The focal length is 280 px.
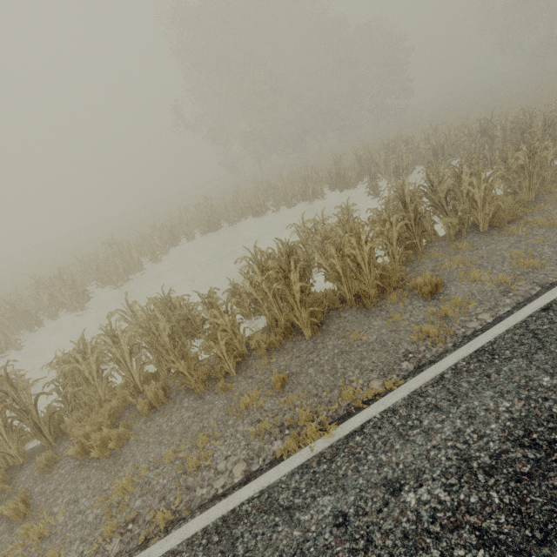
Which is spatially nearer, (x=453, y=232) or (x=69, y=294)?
(x=453, y=232)

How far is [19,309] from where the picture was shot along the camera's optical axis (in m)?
12.0

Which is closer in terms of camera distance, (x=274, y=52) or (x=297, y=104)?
(x=274, y=52)

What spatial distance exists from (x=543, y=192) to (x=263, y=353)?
922 cm

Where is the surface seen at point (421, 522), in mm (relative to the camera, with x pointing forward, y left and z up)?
(2662, -1368, -2334)

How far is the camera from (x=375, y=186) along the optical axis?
1334 cm

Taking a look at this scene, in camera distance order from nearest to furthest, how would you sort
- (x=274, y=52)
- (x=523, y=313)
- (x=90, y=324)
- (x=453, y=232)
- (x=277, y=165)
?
1. (x=523, y=313)
2. (x=453, y=232)
3. (x=90, y=324)
4. (x=274, y=52)
5. (x=277, y=165)

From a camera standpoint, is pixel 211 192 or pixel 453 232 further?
pixel 211 192

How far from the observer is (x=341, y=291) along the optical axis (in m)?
6.12

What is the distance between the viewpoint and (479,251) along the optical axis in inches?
259

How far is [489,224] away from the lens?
24.9ft

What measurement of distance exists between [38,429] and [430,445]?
6833mm

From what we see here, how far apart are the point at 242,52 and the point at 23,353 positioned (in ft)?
95.3

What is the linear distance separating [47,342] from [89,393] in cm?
804

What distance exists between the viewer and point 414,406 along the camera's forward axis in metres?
3.70

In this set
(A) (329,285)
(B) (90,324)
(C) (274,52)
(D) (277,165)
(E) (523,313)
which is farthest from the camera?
(D) (277,165)

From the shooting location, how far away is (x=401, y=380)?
4086 mm

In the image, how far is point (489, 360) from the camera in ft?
12.9

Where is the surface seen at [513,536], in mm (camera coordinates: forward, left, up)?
(2391, -2013, -2215)

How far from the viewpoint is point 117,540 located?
358 cm
